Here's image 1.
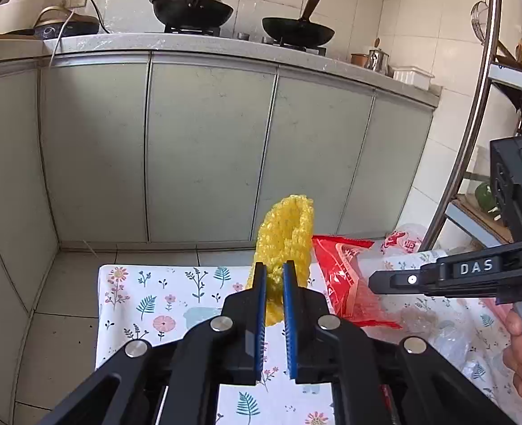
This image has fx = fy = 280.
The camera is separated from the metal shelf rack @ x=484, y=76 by 18.0 in.
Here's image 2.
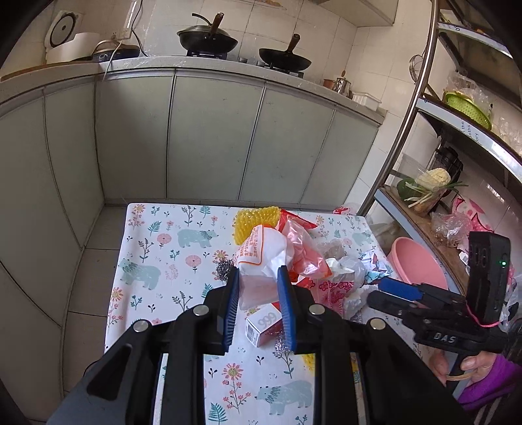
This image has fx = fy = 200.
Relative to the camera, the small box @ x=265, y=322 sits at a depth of 7.3 in.
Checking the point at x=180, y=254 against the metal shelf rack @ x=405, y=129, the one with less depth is the point at x=180, y=254.
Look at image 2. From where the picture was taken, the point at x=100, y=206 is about 32.7 in away.
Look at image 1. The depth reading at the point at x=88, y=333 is 25.6 in.
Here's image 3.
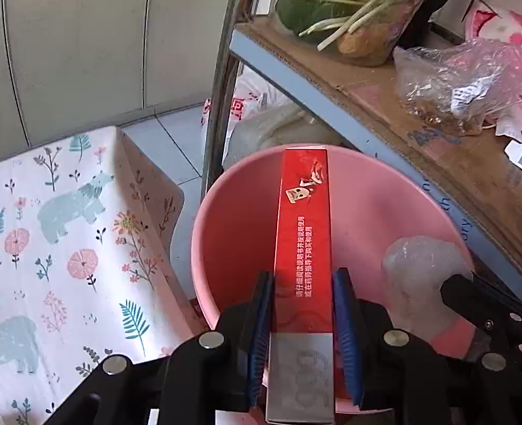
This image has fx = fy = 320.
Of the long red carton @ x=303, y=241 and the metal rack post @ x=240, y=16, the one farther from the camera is the metal rack post.
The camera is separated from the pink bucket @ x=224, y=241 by 9.7 in.
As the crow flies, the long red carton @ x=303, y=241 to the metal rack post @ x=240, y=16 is 16.1 in.
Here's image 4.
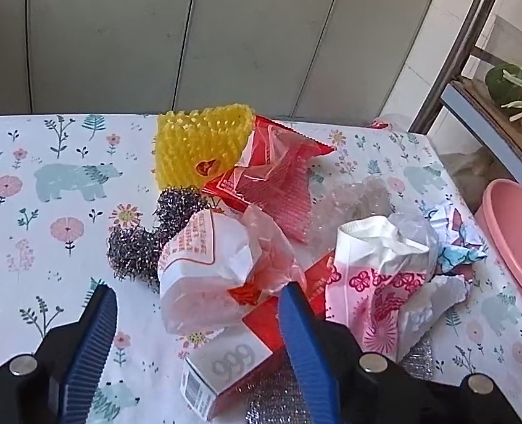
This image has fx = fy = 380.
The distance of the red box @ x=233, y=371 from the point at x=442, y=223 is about 8.6 in.
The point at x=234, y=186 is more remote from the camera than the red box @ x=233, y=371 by 3.9 in.
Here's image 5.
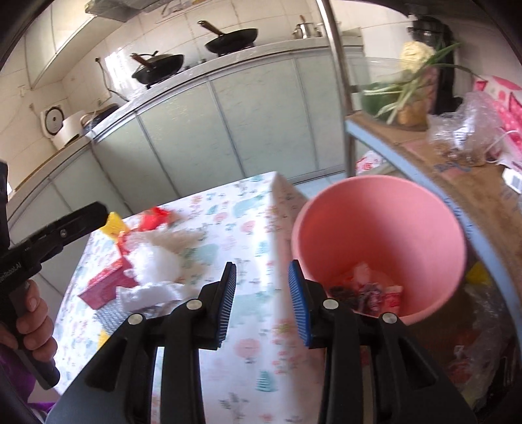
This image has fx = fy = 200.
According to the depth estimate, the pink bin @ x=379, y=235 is 12.6 in from the camera.
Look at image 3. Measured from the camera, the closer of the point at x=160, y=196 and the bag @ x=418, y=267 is the bag @ x=418, y=267.
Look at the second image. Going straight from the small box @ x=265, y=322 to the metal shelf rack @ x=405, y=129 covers 29.1 in.
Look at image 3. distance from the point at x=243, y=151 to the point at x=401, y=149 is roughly 10.9 in
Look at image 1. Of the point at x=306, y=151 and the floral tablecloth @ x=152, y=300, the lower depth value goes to the floral tablecloth @ x=152, y=300.
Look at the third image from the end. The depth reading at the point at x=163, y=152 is 37.8 in.
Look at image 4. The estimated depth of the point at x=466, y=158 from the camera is 27.5 in.
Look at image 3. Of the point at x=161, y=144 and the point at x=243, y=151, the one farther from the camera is the point at x=161, y=144.
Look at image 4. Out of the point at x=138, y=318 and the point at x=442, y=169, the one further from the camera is the point at x=442, y=169.
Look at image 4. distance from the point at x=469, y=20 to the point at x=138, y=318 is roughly 28.1 in
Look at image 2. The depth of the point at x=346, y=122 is 37.1 in.
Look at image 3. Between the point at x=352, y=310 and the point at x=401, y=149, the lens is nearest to the point at x=352, y=310.
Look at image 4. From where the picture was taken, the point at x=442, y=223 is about 11.4 in away.
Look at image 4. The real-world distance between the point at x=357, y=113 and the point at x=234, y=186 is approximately 46.3 in.
